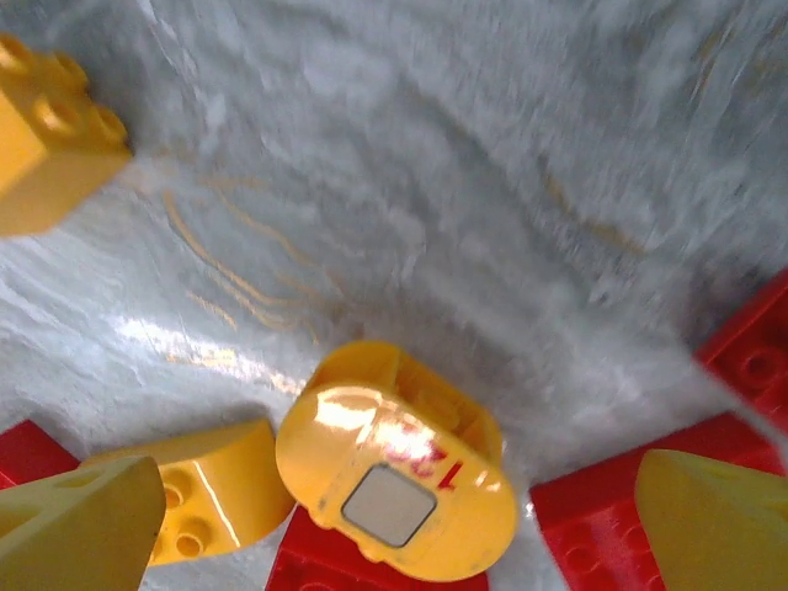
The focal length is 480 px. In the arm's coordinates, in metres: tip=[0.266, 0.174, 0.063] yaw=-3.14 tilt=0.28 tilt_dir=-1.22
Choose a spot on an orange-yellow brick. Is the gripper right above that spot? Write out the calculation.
Orange-yellow brick: pixel (64, 142)
Where the gripper would land: (408, 434)
Gap right in the image ≈ -0.078 m
Gap up in the image ≈ 0.069 m
Image right, in the arm's axes = (cos(yaw), sin(yaw)) = (cos(-3.14), sin(-3.14)) = (-1.000, -0.002)
Image up, in the arm's axes = (-sin(yaw), cos(yaw)) = (0.002, -1.000)
Move = gap right × image right + gap up × image up = -0.078 × (-1.000, -0.002) + 0.069 × (0.002, -1.000) = (0.078, -0.069) m
Target = tip + move = (0.266, 0.174) + (0.078, -0.069) = (0.344, 0.105) m
Length of the move = √(0.078² + (-0.069)²) = 0.104 m
Lined up (within 0.02 m)? 0.104 ≥ 0.02, so no
